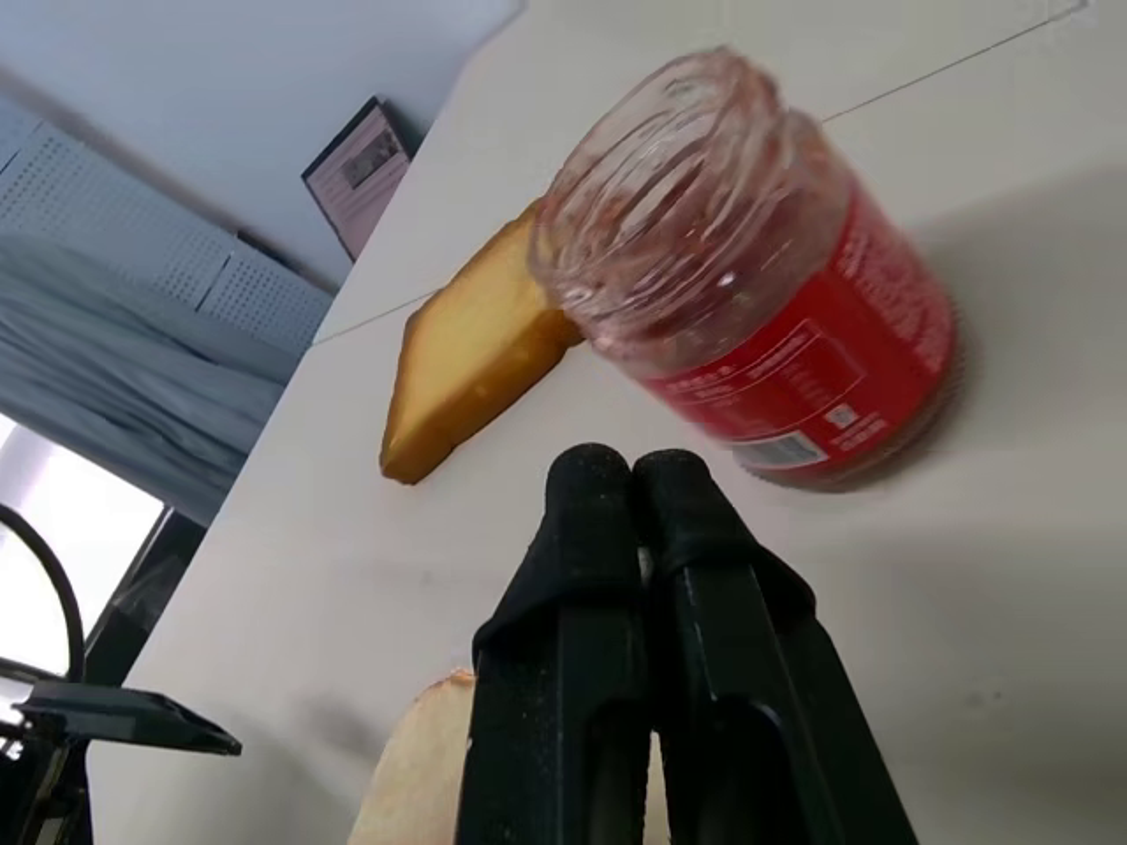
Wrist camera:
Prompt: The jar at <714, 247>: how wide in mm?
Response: roughly 51 millimetres

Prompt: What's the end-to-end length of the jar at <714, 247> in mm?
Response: roughly 91 millimetres

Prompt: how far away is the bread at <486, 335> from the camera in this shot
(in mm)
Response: roughly 296 millimetres

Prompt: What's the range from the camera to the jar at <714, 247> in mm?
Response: roughly 110 millimetres

